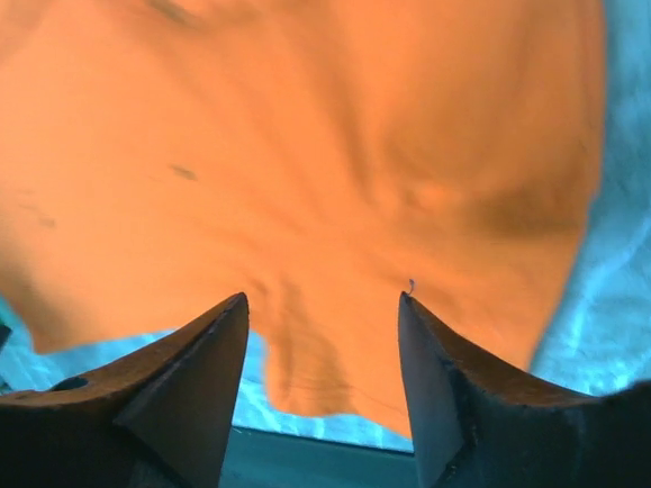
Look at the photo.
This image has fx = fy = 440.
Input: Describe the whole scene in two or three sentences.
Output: A large, creased orange cloth fills most of the view, lying over a light blue, fabric-like surface. Two dark gripper fingers with brownish upper edges reach in from the bottom corners. A dark teal strip runs along the bottom between them.
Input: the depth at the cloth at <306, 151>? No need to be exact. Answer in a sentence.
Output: The camera is 200 millimetres from the cloth at <306, 151>.
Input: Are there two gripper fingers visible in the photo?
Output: Yes, two gripper fingers are visible.
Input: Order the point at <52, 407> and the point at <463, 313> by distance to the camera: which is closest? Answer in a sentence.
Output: The nearer one is the point at <52, 407>.
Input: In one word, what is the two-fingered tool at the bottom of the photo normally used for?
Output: Grasping
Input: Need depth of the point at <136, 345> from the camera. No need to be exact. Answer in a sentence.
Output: It's about 395 millimetres away.
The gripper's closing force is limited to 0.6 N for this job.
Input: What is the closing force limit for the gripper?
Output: The closing force limit is 0.6 N.
